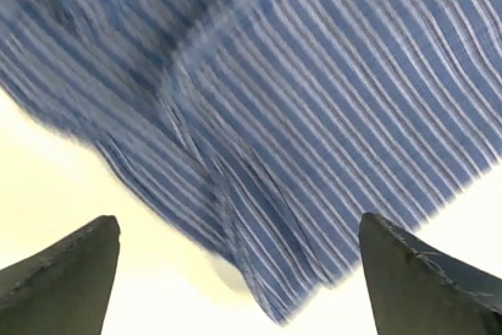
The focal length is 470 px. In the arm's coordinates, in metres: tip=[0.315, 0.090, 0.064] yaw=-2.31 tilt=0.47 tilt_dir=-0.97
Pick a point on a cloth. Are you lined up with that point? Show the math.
Cloth: at (292, 54)
Where the gripper would land: (228, 166)
Error right in the picture ≈ 0.024 m
Error up in the picture ≈ 0.045 m
Picture right, in the arm's axes = (cos(yaw), sin(yaw)) = (cos(-2.31), sin(-2.31)) = (-0.674, -0.739)
Picture up, in the arm's axes = (-sin(yaw), cos(yaw)) = (0.739, -0.674)
Move = error right × picture right + error up × picture up = 0.024 × (-0.674, -0.739) + 0.045 × (0.739, -0.674) = (0.017, -0.048) m
Goal = tip + move = (0.315, 0.090) + (0.017, -0.048) = (0.332, 0.042) m
Length of the move = √(0.017² + (-0.048)²) = 0.051 m
Lined up (within 0.02 m)? 0.051 ≥ 0.02, so no
